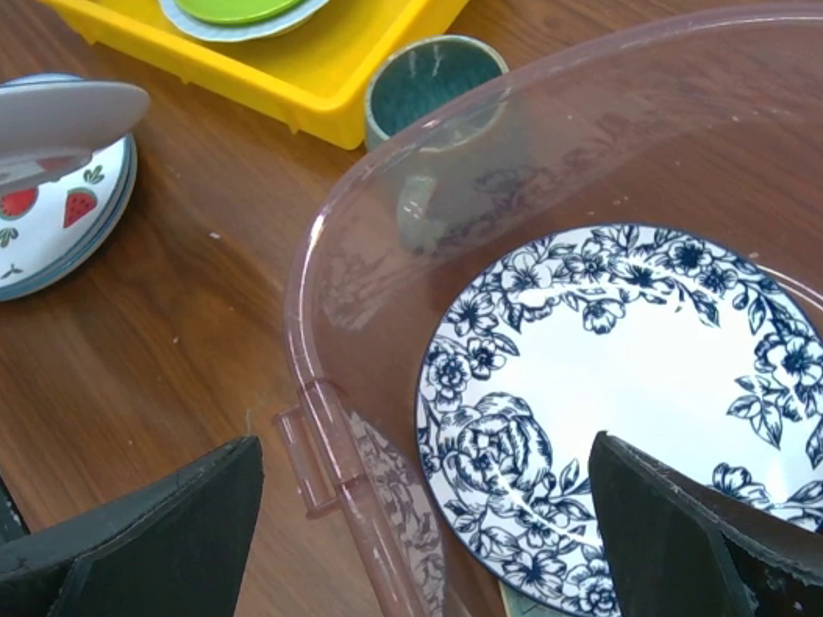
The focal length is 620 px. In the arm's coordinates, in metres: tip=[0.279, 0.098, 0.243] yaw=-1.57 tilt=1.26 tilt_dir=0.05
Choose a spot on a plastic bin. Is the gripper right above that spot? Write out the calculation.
Plastic bin: pixel (748, 127)
Going straight down, the gripper lands at: (483, 539)
Offset right in the image ≈ 0.145 m
Offset up in the image ≈ 0.189 m
Image right, in the arm's axes = (cos(yaw), sin(yaw)) = (cos(-1.57), sin(-1.57)) = (0.001, -1.000)
Image up, in the arm's axes = (-sin(yaw), cos(yaw)) = (1.000, 0.001)
Move = offset right × image right + offset up × image up = 0.145 × (0.001, -1.000) + 0.189 × (1.000, 0.001) = (0.189, -0.145) m
Goal = tip + move = (0.279, 0.098) + (0.189, -0.145) = (0.468, -0.047) m
Distance to move = √(0.189² + (-0.145)²) = 0.238 m
Lined up (within 0.02 m)? 0.238 ≥ 0.02, so no
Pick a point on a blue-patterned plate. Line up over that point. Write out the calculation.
Blue-patterned plate: pixel (641, 333)
Going straight down, the gripper lands at: (483, 539)
Offset right in the image ≈ 0.093 m
Offset up in the image ≈ 0.111 m
Image right, in the arm's axes = (cos(yaw), sin(yaw)) = (cos(-1.57), sin(-1.57)) = (0.001, -1.000)
Image up, in the arm's axes = (-sin(yaw), cos(yaw)) = (1.000, 0.001)
Move = offset right × image right + offset up × image up = 0.093 × (0.001, -1.000) + 0.111 × (1.000, 0.001) = (0.111, -0.093) m
Goal = tip + move = (0.279, 0.098) + (0.111, -0.093) = (0.390, 0.005) m
Distance to move = √(0.111² + (-0.093)²) = 0.145 m
Lined up before the move (within 0.02 m)? 0.145 ≥ 0.02, so no
